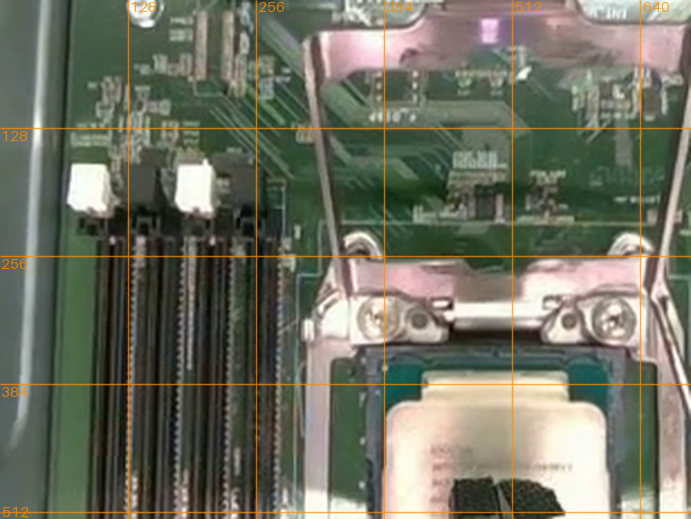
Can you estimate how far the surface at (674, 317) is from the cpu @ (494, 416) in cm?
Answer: 4.2cm.
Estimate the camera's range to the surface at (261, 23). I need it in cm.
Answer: 18.8cm.
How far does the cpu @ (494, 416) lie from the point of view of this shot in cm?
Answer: 17.3cm.
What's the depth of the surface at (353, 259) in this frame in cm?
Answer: 18.4cm.
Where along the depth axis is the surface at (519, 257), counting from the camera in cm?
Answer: 18.0cm.
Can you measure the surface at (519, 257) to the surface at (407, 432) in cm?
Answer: 4.1cm.
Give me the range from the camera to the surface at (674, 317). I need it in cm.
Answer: 17.5cm.
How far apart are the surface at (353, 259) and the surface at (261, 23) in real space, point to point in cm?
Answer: 5.4cm.
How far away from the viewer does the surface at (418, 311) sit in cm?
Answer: 17.8cm.
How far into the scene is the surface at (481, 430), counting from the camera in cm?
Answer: 17.3cm.
